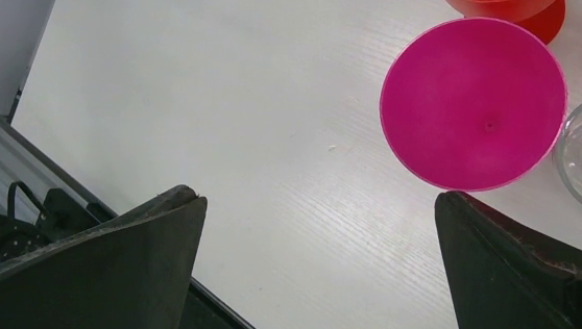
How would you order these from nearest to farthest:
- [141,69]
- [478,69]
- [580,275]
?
1. [580,275]
2. [478,69]
3. [141,69]

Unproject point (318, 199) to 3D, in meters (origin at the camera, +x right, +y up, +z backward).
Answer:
(0.027, -0.032, -0.425)

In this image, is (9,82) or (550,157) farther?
(9,82)

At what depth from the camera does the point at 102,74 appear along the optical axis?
570 mm

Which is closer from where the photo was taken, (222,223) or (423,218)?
(423,218)

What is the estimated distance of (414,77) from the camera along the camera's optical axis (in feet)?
0.77

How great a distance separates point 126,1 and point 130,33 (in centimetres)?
4.2

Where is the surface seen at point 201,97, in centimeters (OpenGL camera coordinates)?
(-9.5, 7.3, -49.4)

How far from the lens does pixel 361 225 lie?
40.4 centimetres

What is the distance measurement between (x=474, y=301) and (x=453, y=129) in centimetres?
18.8

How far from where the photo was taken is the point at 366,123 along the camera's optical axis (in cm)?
40.1

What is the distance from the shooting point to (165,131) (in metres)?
0.52

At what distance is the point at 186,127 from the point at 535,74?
37.6 centimetres

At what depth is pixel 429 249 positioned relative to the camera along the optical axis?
374 millimetres

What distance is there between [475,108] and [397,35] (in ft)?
0.42

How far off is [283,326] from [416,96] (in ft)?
0.94

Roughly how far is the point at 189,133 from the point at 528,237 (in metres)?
0.44

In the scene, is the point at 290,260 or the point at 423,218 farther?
the point at 290,260

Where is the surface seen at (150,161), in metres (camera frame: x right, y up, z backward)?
(-0.159, 0.004, -0.529)

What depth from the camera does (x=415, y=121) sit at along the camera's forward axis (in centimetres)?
24.8

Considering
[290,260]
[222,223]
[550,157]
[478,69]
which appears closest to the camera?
[478,69]

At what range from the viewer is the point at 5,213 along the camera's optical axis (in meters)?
0.65

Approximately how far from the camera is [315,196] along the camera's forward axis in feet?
1.40
